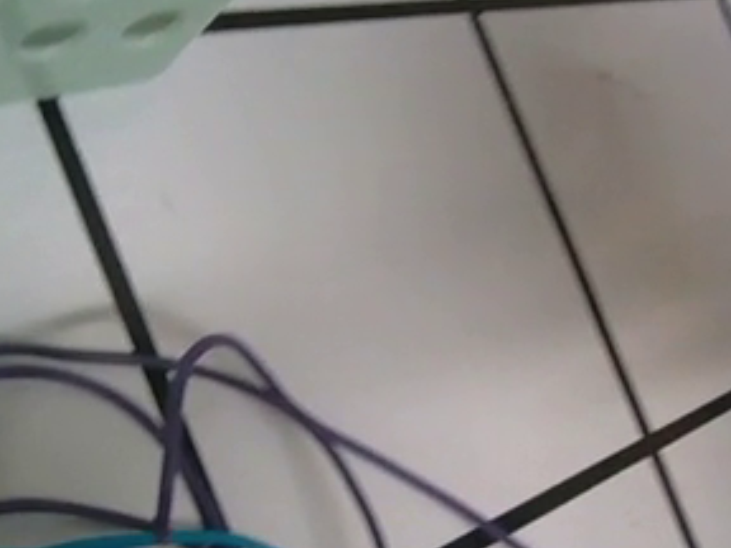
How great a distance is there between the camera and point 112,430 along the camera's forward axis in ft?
0.47

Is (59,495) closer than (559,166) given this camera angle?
Yes

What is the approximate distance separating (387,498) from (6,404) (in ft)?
0.21

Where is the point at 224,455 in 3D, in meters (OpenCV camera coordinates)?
(-0.021, 0.028, 0.151)

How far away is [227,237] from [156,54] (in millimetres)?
30

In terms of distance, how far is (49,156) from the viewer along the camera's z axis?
0.499ft

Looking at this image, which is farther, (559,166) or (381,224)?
(559,166)

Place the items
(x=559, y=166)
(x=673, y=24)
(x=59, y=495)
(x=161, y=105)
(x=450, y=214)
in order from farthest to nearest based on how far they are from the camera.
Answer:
(x=673, y=24) > (x=559, y=166) > (x=450, y=214) > (x=161, y=105) > (x=59, y=495)

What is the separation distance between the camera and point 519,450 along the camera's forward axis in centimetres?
18.5

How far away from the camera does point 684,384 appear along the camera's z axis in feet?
0.72

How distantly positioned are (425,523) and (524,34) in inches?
4.53

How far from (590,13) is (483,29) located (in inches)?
1.49

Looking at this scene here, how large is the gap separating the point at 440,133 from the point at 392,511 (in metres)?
0.08

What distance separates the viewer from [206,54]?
0.577ft

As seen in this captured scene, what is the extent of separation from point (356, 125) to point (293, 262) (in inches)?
1.32

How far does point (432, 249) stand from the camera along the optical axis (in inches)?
7.49

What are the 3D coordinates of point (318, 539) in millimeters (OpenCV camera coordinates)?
(-7, 42, 154)

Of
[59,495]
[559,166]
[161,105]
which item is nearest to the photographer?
[59,495]

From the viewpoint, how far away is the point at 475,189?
0.664 ft

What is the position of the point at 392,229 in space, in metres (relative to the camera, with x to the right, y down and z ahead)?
(0.005, -0.008, 0.186)

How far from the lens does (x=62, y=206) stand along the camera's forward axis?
0.493ft

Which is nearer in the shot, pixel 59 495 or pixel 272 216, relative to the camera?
pixel 59 495

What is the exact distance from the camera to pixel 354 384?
0.554 ft
